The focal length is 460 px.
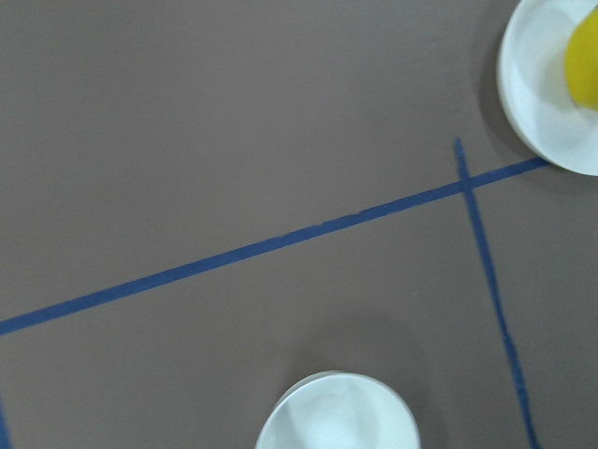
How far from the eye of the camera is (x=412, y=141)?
37.8cm

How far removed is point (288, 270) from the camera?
0.36 metres

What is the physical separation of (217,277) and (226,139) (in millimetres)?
106

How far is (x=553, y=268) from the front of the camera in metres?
0.40

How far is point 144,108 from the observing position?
0.34 meters

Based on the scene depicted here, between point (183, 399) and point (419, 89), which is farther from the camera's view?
point (419, 89)

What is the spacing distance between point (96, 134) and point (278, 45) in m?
0.15

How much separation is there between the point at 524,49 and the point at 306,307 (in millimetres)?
283

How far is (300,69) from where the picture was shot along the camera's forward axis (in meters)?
0.36

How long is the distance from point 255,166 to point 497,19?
24.4 cm

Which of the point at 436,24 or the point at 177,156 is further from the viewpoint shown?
the point at 436,24

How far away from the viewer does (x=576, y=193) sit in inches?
15.87

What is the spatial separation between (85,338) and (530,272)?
358mm

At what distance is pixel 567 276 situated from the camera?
1.315 feet

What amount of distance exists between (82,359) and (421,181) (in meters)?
0.29

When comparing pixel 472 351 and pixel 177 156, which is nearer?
pixel 177 156

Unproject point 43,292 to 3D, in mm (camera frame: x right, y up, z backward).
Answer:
(-214, -49, -329)

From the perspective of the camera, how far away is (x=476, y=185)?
1.272ft

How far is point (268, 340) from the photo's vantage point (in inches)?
13.91

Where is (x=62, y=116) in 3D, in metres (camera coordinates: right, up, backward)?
(-0.204, 0.079, -0.334)

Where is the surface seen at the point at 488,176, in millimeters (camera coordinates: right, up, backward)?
(127, 41, -390)
